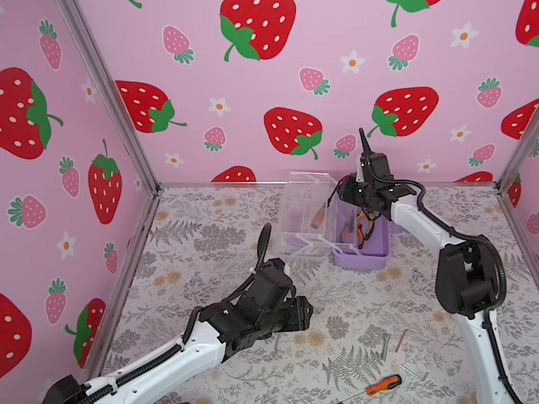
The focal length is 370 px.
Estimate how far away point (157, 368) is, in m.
0.48
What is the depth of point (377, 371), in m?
0.86
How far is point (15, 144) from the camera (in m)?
0.69
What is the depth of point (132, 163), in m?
1.17
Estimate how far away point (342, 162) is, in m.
1.20
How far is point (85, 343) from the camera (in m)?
0.91
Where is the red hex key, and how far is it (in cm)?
(398, 346), 89.4 cm
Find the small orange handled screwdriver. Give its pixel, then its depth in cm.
(396, 380), 82.5 cm
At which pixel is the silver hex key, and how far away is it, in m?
(405, 368), 0.857 m
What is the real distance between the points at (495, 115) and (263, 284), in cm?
88.3
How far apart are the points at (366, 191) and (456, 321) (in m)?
0.37
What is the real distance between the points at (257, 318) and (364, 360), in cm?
37.7
